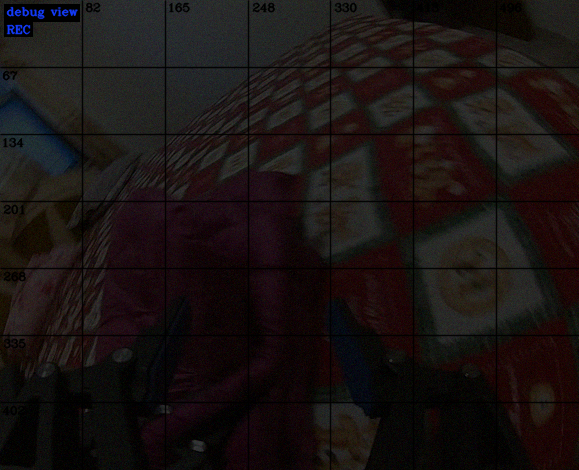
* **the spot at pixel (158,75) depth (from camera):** 1.788 m
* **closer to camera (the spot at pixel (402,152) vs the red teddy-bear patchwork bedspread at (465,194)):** The red teddy-bear patchwork bedspread at (465,194)
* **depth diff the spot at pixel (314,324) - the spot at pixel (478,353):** 0.080 m
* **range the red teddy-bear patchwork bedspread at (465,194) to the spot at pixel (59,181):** 1.925 m
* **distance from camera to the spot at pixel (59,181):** 1.268 m
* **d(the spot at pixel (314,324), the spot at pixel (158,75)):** 2.340 m
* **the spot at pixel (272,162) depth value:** 0.400 m
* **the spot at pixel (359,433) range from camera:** 0.132 m
